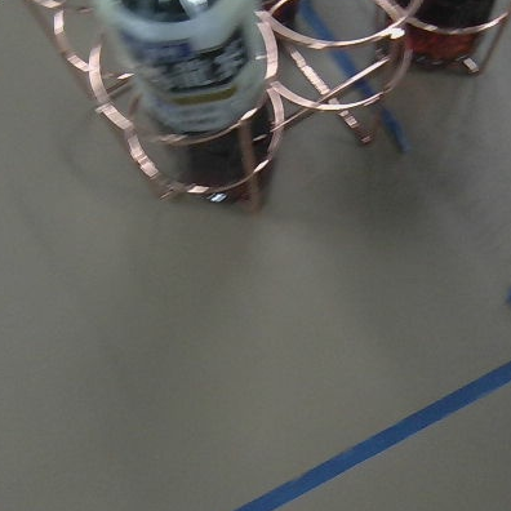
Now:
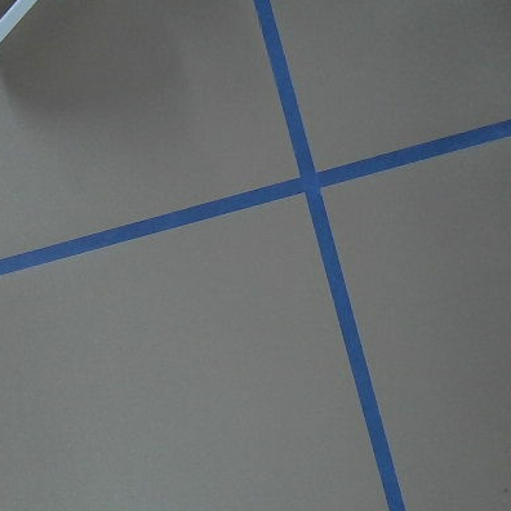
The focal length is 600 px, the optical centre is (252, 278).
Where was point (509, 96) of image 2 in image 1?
out of view
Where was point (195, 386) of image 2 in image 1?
out of view
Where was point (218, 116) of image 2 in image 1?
out of view
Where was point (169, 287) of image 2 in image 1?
out of view
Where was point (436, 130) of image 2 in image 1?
out of view
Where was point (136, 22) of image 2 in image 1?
out of view
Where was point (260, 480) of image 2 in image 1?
out of view
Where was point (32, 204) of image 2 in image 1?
out of view
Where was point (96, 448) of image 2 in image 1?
out of view
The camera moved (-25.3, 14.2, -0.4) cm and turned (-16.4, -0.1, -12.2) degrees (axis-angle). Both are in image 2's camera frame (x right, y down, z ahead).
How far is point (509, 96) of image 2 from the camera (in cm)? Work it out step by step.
Same point in image 1: out of view, so can't triangulate
Depth: about 36.9 cm
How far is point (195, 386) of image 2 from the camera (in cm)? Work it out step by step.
Same point in image 1: out of view, so can't triangulate
Depth: about 38.5 cm
